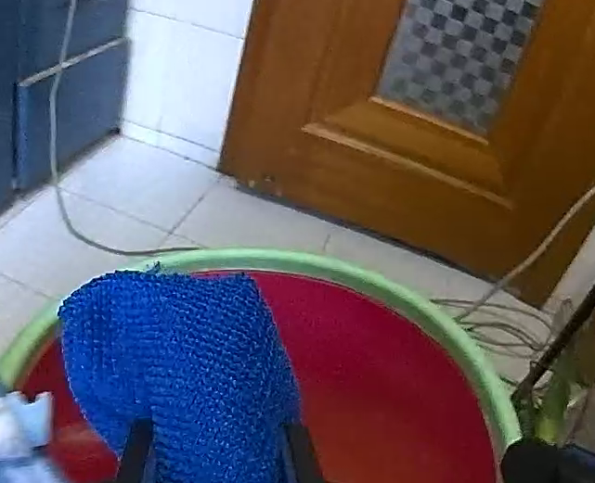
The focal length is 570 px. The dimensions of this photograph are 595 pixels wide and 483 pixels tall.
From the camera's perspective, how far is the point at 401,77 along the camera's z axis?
44.65 inches

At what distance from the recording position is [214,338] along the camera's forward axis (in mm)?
114

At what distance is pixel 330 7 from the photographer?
1071 mm

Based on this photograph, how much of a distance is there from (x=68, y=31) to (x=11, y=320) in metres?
0.578

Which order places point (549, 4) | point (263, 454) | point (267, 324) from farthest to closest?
point (549, 4), point (267, 324), point (263, 454)

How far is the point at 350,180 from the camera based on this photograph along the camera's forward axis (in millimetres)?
1266

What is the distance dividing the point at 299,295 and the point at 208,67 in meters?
1.060

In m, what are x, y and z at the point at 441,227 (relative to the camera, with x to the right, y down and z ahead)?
(0.328, -0.034, 1.279)

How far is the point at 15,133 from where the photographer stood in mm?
998

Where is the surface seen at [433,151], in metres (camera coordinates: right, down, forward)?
(0.293, -0.193, 1.194)

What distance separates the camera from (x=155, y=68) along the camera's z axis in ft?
4.277

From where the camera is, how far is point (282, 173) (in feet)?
4.273

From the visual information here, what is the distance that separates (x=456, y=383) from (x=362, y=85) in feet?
3.110

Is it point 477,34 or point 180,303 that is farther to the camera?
point 477,34

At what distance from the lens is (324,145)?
4.053 ft

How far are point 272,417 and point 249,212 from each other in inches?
47.13

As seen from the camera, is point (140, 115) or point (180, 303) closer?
point (180, 303)
